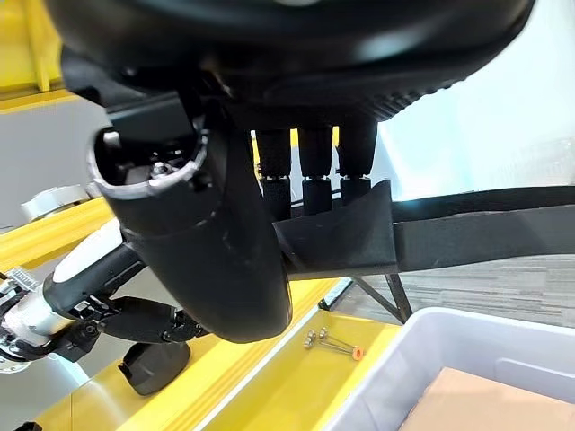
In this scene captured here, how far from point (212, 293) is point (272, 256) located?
0.018 metres

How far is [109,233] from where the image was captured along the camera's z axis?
0.709 feet

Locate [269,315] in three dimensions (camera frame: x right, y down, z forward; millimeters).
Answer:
(-5, 28, 81)

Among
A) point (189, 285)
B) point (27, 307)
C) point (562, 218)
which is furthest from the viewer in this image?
point (27, 307)

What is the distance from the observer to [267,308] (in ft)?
0.259

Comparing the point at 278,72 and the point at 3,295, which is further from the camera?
the point at 3,295

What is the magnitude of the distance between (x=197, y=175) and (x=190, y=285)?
29 mm

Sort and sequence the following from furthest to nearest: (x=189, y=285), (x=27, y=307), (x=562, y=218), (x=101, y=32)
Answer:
(x=27, y=307)
(x=562, y=218)
(x=189, y=285)
(x=101, y=32)

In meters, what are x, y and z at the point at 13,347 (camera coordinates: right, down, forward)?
(-0.232, 0.106, 0.225)

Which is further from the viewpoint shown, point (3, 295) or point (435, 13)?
point (3, 295)

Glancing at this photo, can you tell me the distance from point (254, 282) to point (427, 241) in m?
0.063

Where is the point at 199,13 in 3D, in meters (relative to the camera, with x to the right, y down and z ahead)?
(-0.013, -0.030, 0.039)

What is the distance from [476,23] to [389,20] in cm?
1.5

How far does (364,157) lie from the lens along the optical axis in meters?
0.108

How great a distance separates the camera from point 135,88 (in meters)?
0.048

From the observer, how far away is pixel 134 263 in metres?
0.212

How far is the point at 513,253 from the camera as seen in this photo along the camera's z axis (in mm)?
92

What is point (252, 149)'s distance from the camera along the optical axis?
0.266ft

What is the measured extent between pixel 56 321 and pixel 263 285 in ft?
0.801

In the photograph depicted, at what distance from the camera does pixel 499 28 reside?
0.044 m

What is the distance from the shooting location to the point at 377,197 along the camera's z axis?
3.87 inches

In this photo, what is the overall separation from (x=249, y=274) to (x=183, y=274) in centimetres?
1.6
